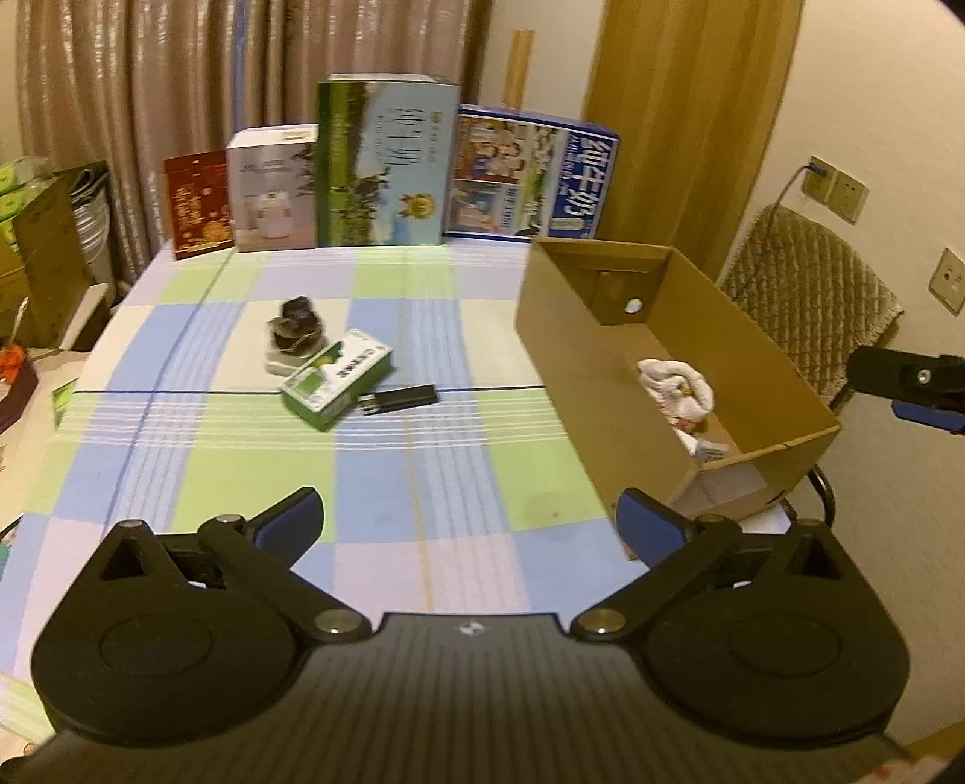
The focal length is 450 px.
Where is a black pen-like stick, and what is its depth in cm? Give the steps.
Position in the image: (401, 397)
Opposite edges: (357, 406), (437, 393)
Apparent size = √((437 - 357)² + (406 - 393)²) = 81 px
Actual size ≈ 8.2 cm
Distance = focal length · actual size / apparent size = 450 · 8.2 / 81 = 45.6 cm
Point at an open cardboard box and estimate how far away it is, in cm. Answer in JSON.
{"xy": [604, 374], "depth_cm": 36.6}
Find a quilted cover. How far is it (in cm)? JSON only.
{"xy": [809, 289], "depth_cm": 70.2}
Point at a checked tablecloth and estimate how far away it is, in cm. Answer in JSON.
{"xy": [422, 482], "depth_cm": 38.6}
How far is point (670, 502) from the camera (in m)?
0.29
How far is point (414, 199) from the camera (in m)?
0.65
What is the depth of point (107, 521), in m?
0.29
